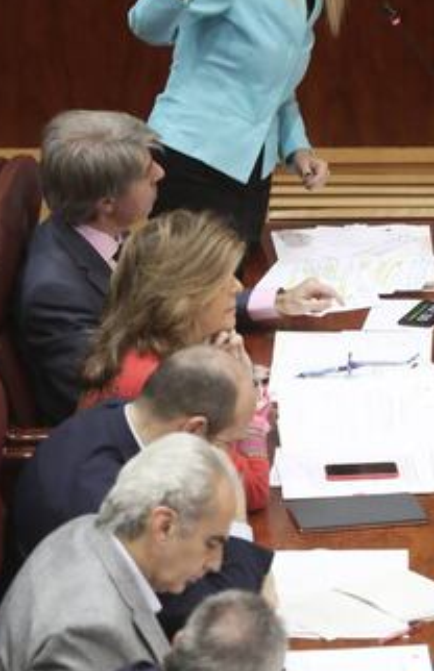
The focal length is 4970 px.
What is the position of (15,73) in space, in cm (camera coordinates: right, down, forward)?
(-56, -72, 1373)

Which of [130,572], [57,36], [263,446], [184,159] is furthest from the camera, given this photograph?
[57,36]

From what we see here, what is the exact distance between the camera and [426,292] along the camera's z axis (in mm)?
10079

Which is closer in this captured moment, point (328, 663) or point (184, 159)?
point (328, 663)

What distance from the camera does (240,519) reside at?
807cm

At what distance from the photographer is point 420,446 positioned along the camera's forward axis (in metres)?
8.82

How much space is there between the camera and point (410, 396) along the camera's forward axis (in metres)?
9.19

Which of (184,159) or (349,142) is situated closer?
(184,159)

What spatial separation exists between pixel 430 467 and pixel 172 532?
1769 mm

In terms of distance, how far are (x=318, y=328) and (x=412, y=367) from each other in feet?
1.36

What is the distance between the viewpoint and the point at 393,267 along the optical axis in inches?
405

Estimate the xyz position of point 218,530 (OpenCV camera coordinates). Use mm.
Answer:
(1, 274, 6981)

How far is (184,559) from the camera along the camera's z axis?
22.9 feet

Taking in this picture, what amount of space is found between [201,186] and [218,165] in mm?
108

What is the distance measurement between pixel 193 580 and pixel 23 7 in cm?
660

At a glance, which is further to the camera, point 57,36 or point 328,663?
point 57,36

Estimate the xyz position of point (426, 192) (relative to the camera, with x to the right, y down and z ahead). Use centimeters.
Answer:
(59, -40, 1390)

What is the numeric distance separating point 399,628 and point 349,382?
69.5 inches

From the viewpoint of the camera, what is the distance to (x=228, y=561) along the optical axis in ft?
24.6

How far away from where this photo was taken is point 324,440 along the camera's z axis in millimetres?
8865

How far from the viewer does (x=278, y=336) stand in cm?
974

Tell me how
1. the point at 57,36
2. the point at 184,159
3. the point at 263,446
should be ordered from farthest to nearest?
1. the point at 57,36
2. the point at 184,159
3. the point at 263,446

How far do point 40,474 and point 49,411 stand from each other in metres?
1.60
